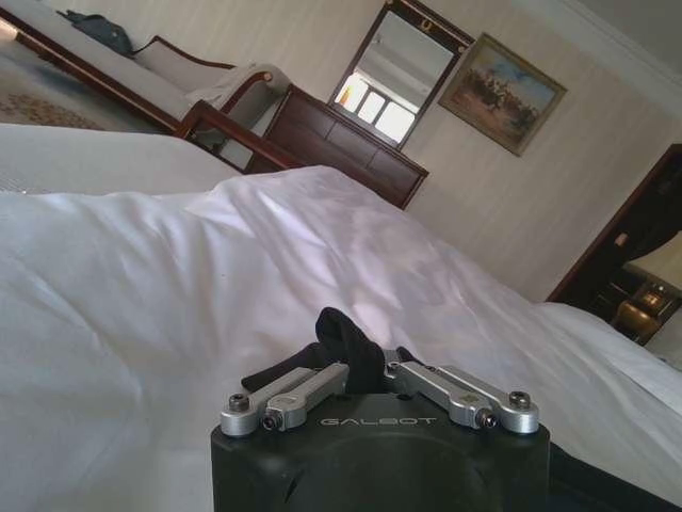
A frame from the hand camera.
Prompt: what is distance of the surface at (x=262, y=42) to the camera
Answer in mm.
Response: 3278

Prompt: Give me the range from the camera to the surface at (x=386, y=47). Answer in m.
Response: 3.246

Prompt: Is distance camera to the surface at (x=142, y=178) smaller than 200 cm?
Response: yes

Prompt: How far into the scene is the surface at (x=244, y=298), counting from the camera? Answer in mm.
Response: 291

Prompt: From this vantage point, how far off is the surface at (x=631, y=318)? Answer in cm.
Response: 235.1

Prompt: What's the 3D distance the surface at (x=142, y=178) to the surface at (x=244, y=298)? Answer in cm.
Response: 72.4

